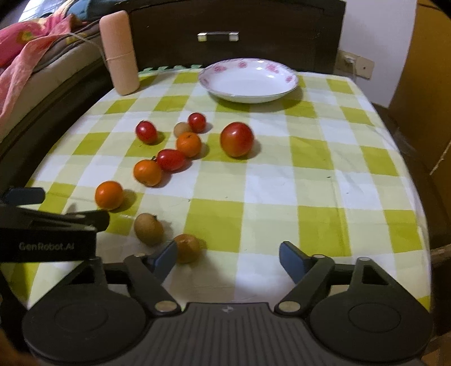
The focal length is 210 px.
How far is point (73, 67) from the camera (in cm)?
29.8
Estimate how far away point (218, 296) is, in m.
0.161
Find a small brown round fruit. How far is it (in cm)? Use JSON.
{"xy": [188, 247], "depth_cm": 17.0}
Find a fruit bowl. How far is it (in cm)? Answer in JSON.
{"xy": [241, 80], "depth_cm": 37.2}
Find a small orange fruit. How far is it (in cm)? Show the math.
Pixel: (148, 172)
Edges: (147, 159), (147, 186)
Apparent size = 186 - 159 = 27 px
Physical size ≈ 2.9 cm
Depth = focal length * physical size / apparent size = 210 * 2.9 / 27 = 22.6 cm
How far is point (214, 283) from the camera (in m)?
0.168
